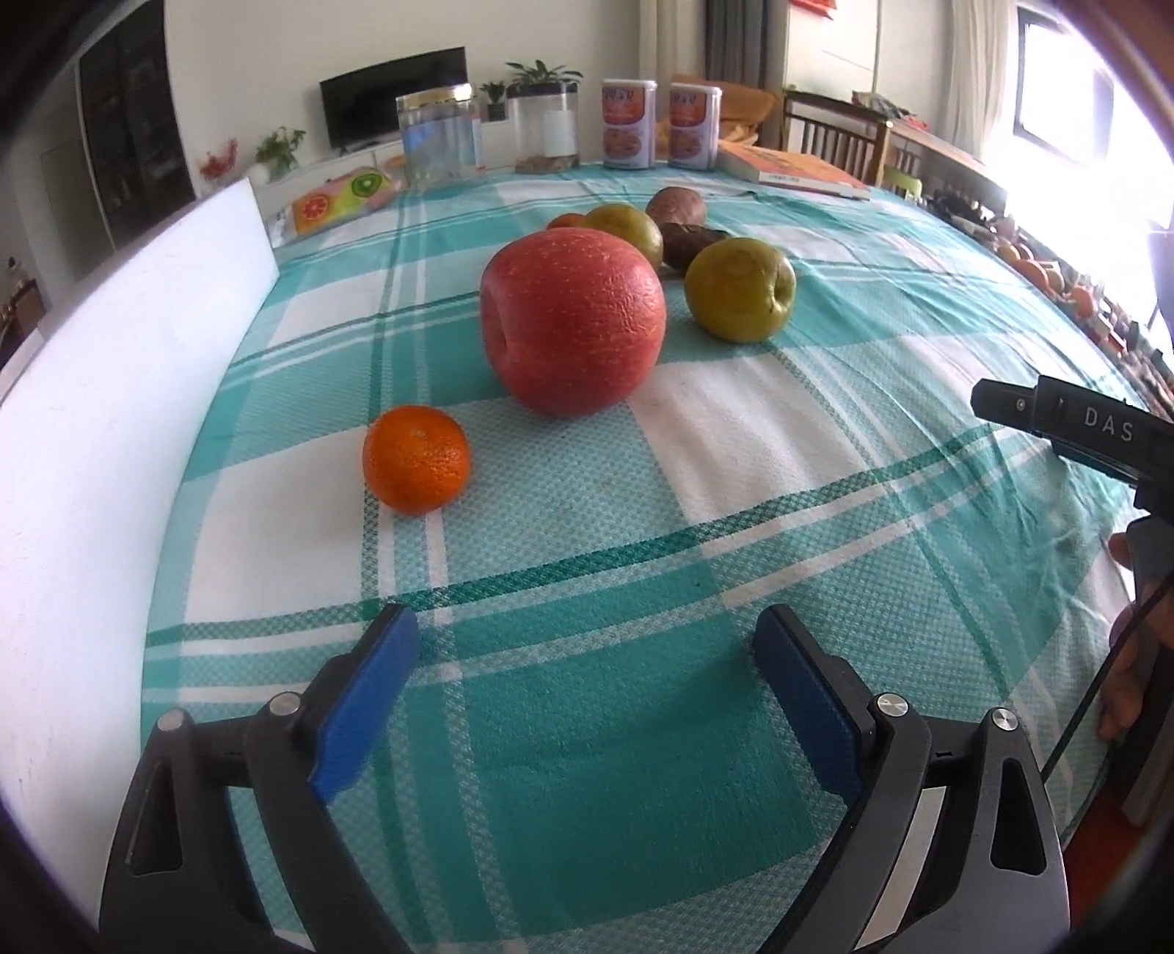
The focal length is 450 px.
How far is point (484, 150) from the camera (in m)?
0.439
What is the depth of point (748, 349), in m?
0.193
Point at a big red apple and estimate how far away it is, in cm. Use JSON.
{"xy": [573, 320], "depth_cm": 12.4}
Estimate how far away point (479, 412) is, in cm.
16.9
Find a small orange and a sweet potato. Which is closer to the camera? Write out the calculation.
Small orange: pixel (417, 459), depth ≈ 12.5 cm
Sweet potato: pixel (677, 208), depth ≈ 25.2 cm
Compare the depths: 12.5 < 25.2
Closer to the camera: small orange
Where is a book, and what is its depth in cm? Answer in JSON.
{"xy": [793, 173], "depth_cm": 41.9}
